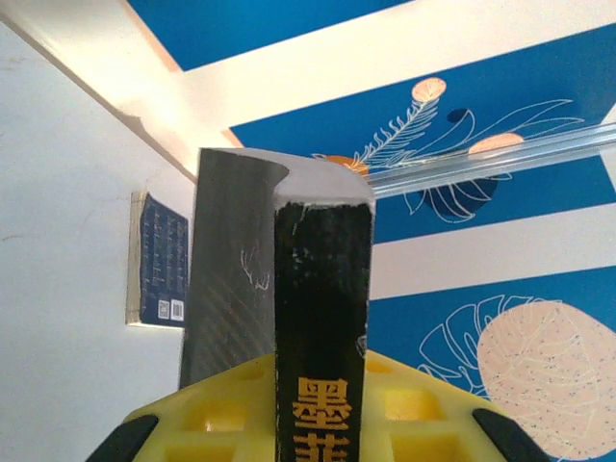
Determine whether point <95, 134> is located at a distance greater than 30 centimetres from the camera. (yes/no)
Yes
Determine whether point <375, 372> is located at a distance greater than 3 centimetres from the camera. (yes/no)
Yes
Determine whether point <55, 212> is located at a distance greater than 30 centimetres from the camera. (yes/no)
Yes
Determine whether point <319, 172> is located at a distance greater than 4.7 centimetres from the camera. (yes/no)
Yes
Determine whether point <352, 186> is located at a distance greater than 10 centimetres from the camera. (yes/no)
No
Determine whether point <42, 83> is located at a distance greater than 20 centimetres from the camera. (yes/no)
Yes
